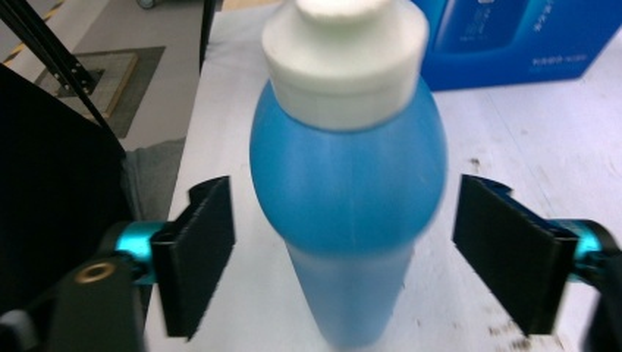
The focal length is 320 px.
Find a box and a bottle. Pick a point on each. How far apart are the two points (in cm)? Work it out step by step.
Box: at (506, 41), depth ≈ 26.7 cm
Bottle: at (348, 154), depth ≈ 6.7 cm
Difference in the image plane ≈ 19.2 cm
Depth difference = 26.7 − 6.7 = 20.0 cm
Distance = √(difference in the image plane² + depth difference²) = √(19.2² + 20.0²) = 27.7 cm
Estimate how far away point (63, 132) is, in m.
0.343
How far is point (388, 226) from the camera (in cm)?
7.1
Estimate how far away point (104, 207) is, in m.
0.350
